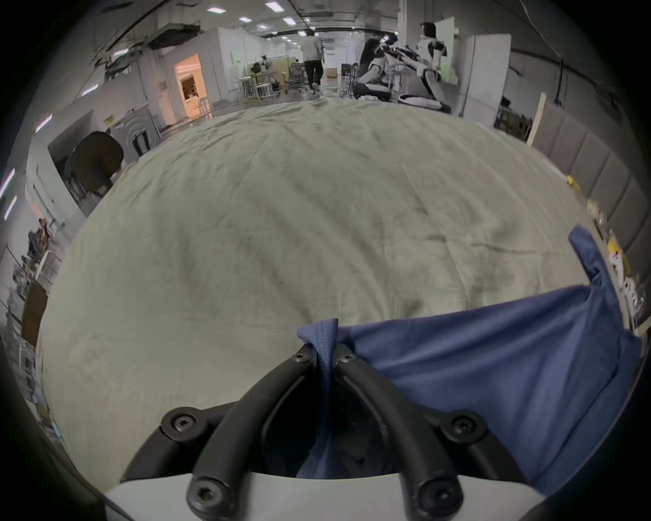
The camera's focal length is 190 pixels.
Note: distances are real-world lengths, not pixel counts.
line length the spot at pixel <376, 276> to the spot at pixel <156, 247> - 219 mm
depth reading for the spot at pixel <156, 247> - 155 mm
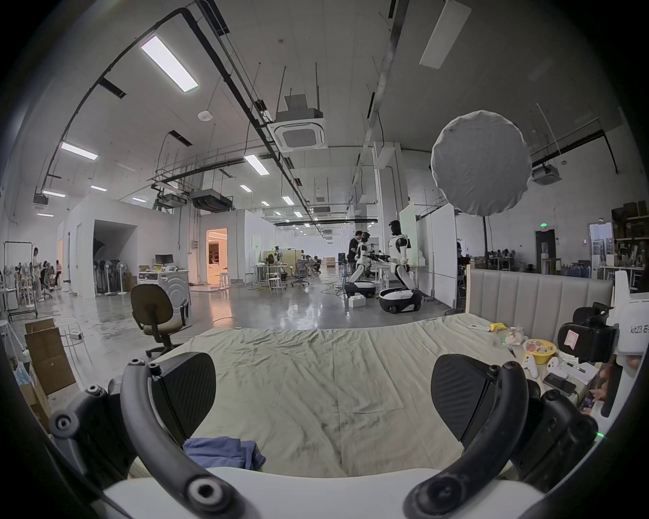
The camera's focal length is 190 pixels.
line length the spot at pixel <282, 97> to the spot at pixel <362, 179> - 4741 mm
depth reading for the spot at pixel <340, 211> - 8688 mm
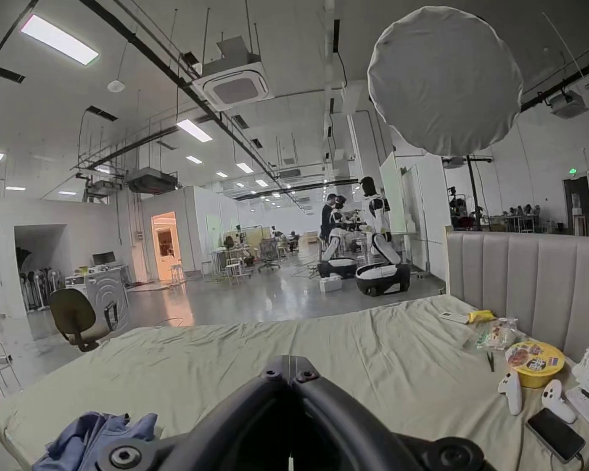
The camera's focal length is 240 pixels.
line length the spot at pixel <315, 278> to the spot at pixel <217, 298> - 1993 mm
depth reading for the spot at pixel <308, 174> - 8530 mm
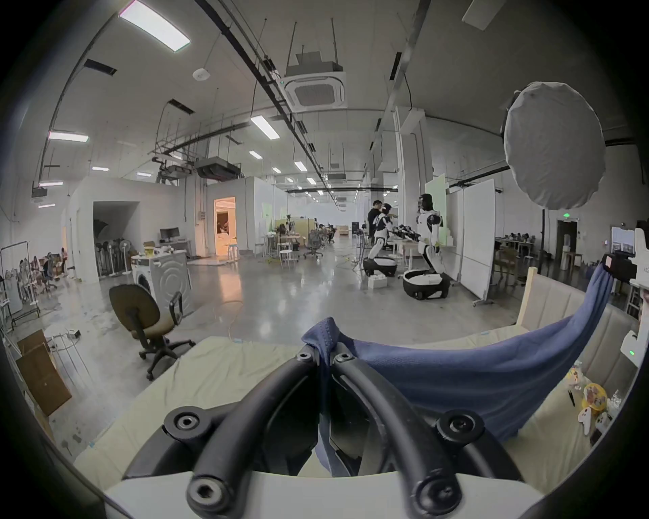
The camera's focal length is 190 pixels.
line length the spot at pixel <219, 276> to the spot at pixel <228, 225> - 3461 mm
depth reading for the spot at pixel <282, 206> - 7640 mm
